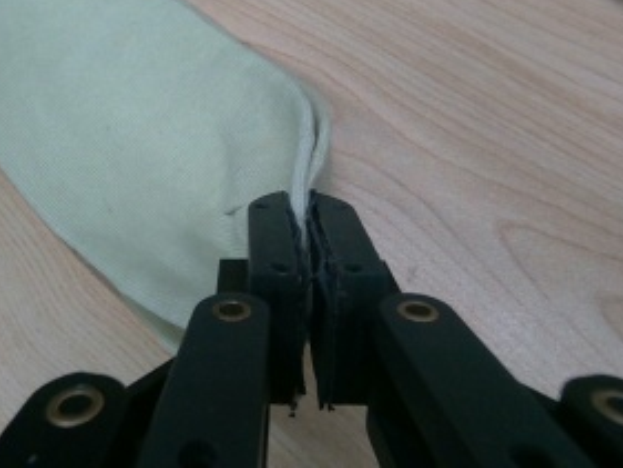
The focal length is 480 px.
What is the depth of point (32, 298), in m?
0.139
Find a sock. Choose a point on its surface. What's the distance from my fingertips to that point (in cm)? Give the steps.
Where the fingertips would meet: pixel (294, 229), depth ≈ 11.2 cm
Sock: pixel (145, 127), depth ≈ 13.9 cm
Forward = object depth - fingertip depth = 13.9 - 11.2 = 2.7 cm
Right of the fingertips ≈ -4.1 cm
Down from the fingertips ≈ -2.8 cm
Straight-line distance = √(forward² + right² + down²) = √(2.7² + (-4.1)² + (-2.8)²) = 5.7 cm
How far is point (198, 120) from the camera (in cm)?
13.7
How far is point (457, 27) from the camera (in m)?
0.145
